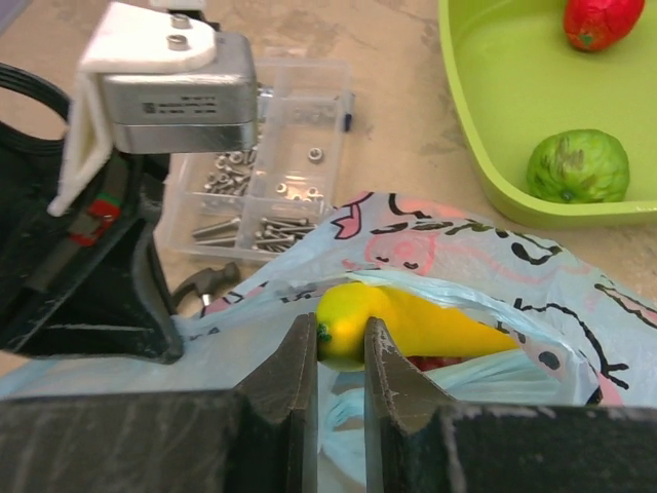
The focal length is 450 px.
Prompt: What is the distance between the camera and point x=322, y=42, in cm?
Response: 48.0 cm

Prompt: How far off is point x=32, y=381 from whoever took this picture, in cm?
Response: 21.5 cm

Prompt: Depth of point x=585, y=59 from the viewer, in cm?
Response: 41.9 cm

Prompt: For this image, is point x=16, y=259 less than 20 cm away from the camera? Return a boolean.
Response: True

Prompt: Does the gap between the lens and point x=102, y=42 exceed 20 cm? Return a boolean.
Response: False

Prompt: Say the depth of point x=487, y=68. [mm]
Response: 431 mm

